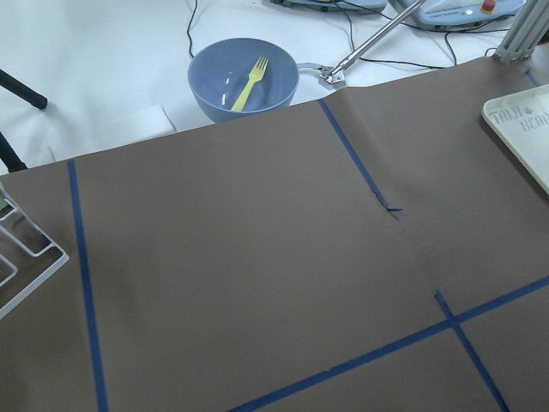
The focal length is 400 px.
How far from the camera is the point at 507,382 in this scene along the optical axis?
1.464 feet

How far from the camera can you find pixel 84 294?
1.559 ft

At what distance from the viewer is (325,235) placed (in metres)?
0.533

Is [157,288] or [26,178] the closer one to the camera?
[157,288]

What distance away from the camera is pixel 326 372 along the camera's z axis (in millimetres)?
442

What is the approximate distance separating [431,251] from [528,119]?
32.9 cm

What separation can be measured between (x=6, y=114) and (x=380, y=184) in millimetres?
700

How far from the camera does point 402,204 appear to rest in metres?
0.565

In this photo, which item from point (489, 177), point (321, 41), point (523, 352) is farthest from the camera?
point (321, 41)

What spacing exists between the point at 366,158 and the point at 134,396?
43.9 cm

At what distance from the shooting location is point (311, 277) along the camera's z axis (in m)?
0.500

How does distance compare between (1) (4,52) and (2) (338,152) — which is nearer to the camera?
(2) (338,152)

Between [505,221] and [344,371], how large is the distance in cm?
31.8

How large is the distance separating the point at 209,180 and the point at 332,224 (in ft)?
0.604

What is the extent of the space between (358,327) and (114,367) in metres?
0.277

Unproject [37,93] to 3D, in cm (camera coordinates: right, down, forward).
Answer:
(-45.1, -21.7, 75.4)

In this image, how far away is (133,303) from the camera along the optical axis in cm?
47.3

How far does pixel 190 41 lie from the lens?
886mm

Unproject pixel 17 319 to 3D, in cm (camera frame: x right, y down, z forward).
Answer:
(-29.5, 12.8, 45.6)

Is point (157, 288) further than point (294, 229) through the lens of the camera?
No

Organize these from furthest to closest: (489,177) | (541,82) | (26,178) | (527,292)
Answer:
(541,82) > (489,177) > (26,178) > (527,292)

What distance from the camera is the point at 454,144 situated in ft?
2.067

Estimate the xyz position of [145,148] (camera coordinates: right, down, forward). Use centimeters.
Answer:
(-19.3, -9.0, 59.4)
